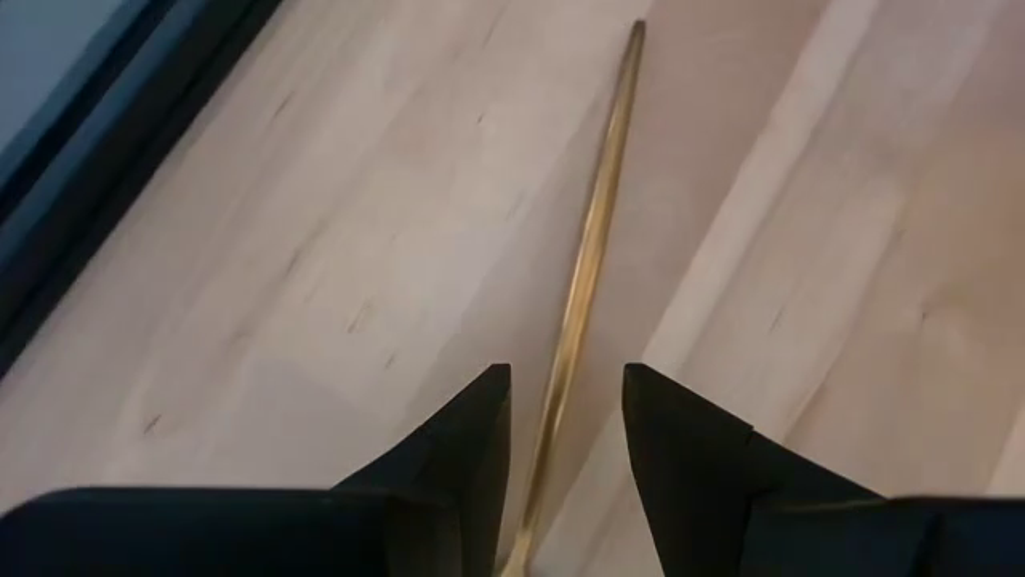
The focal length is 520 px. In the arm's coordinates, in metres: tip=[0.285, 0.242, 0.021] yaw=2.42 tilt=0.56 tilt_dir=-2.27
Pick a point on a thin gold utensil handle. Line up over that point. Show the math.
Thin gold utensil handle: at (596, 209)
Where the gripper would land: (558, 389)
Gap right in the image ≈ 0.012 m
Gap up in the image ≈ 0.050 m
Image right, in the arm's axes = (cos(yaw), sin(yaw)) = (cos(2.42), sin(2.42)) = (-0.751, 0.661)
Image up, in the arm's axes = (-sin(yaw), cos(yaw)) = (-0.661, -0.751)
Move = gap right × image right + gap up × image up = 0.012 × (-0.751, 0.661) + 0.050 × (-0.661, -0.751) = (-0.042, -0.030) m
New position = tip + move = (0.285, 0.242) + (-0.042, -0.030) = (0.243, 0.212) m
Length of the move = √((-0.042)² + (-0.030)²) = 0.052 m
Lined up before moving (within 0.02 m)? 0.052 ≥ 0.02, so no
